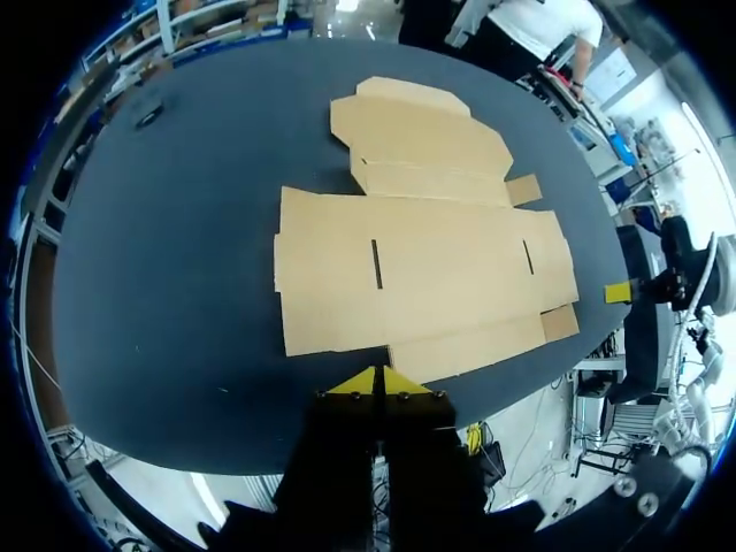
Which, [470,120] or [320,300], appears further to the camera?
[470,120]

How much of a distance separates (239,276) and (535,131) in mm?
596

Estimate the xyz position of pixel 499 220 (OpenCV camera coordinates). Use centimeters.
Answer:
(14.6, -7.8, 26.1)

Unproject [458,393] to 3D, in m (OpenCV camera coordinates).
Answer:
(0.074, 0.103, 0.202)

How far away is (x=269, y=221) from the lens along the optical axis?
195 mm

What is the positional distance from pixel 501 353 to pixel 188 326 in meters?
0.299

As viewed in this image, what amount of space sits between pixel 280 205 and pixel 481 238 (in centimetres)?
20.9

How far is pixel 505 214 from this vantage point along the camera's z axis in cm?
26.6

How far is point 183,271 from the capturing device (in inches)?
6.52

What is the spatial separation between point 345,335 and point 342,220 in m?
0.101

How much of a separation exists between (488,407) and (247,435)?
228 millimetres

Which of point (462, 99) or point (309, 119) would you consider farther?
point (462, 99)

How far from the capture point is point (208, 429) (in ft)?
0.465

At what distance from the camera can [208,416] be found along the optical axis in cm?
14.5

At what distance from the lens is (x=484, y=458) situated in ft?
2.794

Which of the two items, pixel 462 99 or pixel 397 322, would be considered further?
pixel 462 99

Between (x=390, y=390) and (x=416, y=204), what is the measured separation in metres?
0.194

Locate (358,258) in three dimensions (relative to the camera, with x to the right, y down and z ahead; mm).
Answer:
(-18, -23, 207)

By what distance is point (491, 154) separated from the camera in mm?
288

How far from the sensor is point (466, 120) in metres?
0.298

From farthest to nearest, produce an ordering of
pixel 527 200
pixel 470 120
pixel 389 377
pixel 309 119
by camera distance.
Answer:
pixel 470 120
pixel 527 200
pixel 309 119
pixel 389 377

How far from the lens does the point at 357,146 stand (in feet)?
0.751

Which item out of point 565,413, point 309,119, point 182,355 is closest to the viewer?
point 182,355
